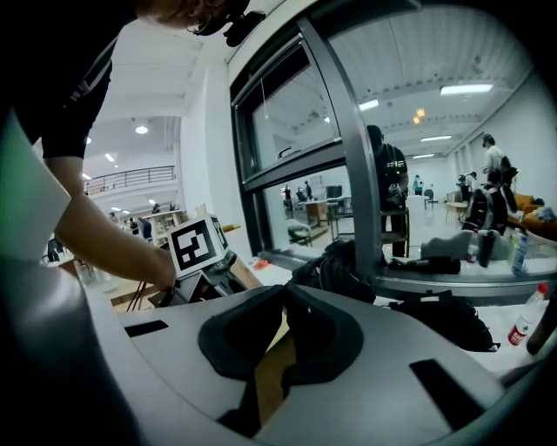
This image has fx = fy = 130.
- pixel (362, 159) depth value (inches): 16
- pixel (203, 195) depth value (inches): 44
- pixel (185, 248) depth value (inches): 5
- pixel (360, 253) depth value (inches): 19
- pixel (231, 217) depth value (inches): 41
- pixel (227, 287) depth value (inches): 7
